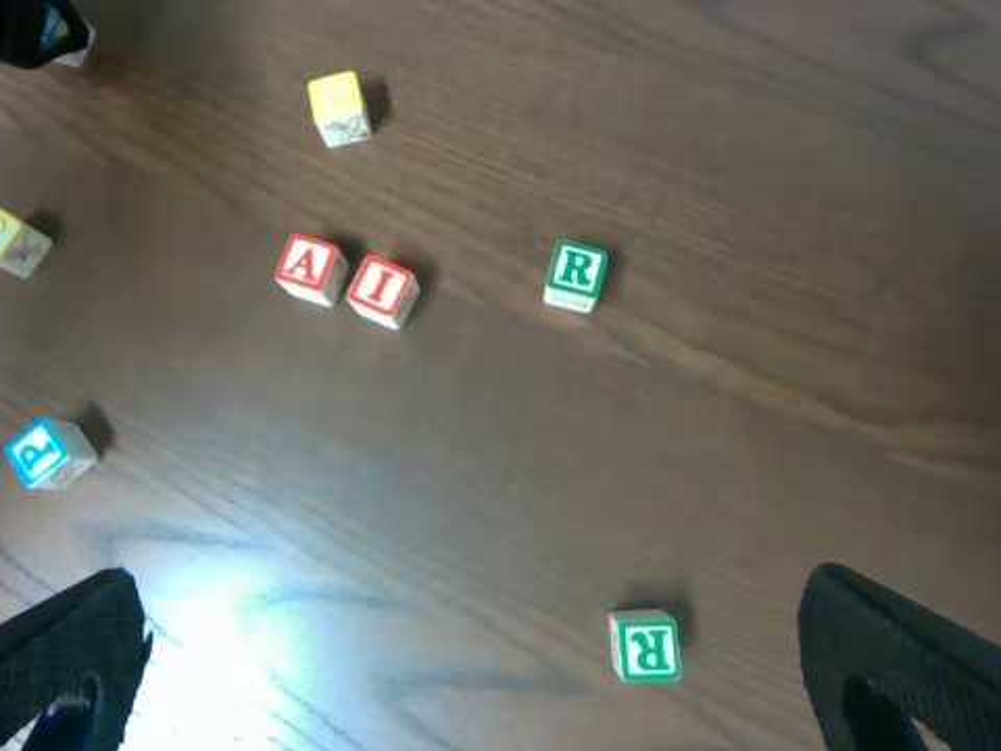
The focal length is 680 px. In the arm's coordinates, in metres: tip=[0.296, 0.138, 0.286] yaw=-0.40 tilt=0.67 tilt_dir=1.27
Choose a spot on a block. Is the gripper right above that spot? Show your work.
Block: at (1, 238)
Spot straight below the gripper: (502, 555)
Error right in the picture ≈ -0.305 m
Error up in the picture ≈ 0.183 m
Picture right, in the arm's axes = (cos(yaw), sin(yaw)) = (cos(-0.40), sin(-0.40)) = (0.921, -0.389)
Picture up, in the arm's axes = (-sin(yaw), cos(yaw)) = (0.389, 0.921)
Move = error right × picture right + error up × picture up = -0.305 × (0.921, -0.389) + 0.183 × (0.389, 0.921) = (-0.210, 0.287) m
Target = tip + move = (0.296, 0.138) + (-0.210, 0.287) = (0.086, 0.425) m
Distance to move = √((-0.210)² + 0.287²) = 0.356 m
Lined up (within 0.02 m)? 0.356 ≥ 0.02, so no
